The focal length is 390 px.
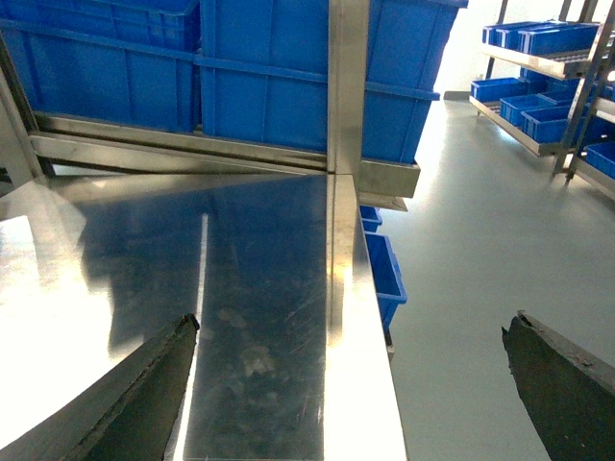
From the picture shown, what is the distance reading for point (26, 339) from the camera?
376mm

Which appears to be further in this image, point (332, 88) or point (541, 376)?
point (332, 88)

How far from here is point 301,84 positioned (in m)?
0.748

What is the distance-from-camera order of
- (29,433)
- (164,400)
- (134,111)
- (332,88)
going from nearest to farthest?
(29,433), (164,400), (332,88), (134,111)

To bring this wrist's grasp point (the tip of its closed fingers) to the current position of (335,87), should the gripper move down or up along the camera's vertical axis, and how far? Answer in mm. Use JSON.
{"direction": "up", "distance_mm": 285}

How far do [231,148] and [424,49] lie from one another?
41.4 centimetres

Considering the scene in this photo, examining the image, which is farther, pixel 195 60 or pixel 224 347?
pixel 195 60

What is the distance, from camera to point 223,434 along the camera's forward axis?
11.62 inches

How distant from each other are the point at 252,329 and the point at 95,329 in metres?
0.158

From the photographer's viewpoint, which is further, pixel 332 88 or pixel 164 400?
pixel 332 88

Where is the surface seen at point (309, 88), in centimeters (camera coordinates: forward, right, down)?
(75.2, -0.7, -29.3)

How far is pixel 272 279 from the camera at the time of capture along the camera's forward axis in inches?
18.44

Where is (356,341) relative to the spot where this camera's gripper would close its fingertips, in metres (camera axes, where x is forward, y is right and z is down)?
(0.280, 0.034, 0.078)

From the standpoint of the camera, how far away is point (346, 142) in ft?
2.361

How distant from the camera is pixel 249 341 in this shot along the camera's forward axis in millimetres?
380

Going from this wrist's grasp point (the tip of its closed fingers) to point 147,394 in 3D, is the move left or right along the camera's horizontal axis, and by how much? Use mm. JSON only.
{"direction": "left", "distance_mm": 43}

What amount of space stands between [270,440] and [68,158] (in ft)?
2.358

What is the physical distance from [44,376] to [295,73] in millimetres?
618

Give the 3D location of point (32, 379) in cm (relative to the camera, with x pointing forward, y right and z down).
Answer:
(33.7, -24.5, 12.3)

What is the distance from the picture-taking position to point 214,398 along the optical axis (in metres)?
0.323

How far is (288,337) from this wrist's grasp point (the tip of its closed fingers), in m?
0.295

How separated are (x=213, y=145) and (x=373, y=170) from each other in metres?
0.331

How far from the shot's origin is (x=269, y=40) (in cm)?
71.0

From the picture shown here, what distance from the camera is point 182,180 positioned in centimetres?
73.9

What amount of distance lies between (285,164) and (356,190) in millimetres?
157

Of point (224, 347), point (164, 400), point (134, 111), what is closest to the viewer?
point (164, 400)

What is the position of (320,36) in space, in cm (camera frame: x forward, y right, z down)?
(70.1, 1.3, -36.8)
